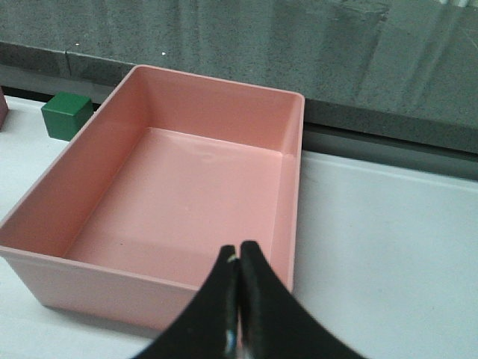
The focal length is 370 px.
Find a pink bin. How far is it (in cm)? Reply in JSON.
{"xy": [42, 197], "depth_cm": 34.3}
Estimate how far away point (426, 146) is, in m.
0.552
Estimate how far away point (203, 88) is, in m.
0.519
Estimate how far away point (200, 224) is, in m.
0.446
